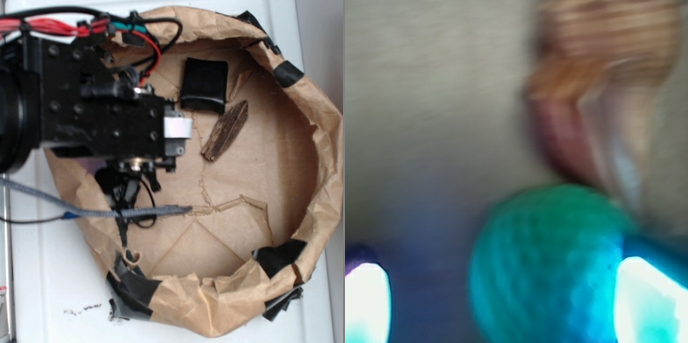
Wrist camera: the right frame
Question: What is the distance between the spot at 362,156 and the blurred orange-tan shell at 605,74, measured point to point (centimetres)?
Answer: 5.6

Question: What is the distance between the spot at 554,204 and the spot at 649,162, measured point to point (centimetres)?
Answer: 3.5

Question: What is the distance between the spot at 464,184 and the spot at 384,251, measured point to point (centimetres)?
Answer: 2.7

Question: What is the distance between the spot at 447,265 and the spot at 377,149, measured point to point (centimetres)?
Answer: 3.5

